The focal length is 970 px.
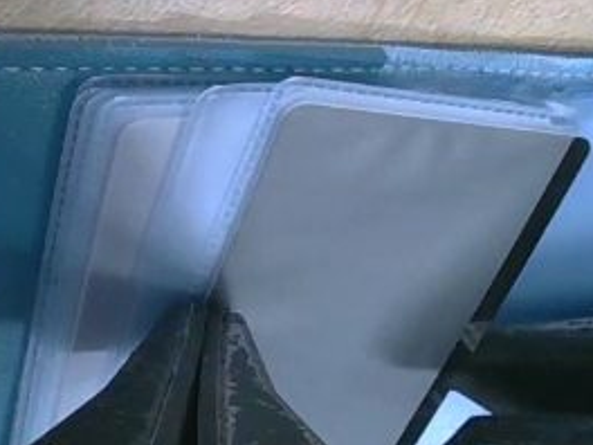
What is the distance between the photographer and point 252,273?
0.146m

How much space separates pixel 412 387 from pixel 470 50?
6.7 cm

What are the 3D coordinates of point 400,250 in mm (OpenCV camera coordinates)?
(16, 4, 155)

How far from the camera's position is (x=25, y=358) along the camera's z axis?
0.145 metres

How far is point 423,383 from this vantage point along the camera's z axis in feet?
0.597

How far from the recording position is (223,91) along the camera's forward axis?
125 millimetres

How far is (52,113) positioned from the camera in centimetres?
12.1

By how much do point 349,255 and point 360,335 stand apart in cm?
2.0

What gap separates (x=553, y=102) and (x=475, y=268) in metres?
0.031

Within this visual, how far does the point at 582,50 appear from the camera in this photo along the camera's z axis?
15.6cm

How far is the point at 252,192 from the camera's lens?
0.445 feet

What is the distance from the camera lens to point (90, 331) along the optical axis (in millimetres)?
143

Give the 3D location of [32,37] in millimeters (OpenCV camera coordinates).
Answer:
(-32, -22, 114)

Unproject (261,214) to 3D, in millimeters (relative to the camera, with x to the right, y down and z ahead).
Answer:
(-5, -1, 139)

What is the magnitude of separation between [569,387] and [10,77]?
11.2 cm

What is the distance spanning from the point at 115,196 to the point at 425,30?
5.0 centimetres

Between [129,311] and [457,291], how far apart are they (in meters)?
0.058

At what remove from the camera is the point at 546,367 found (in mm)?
174
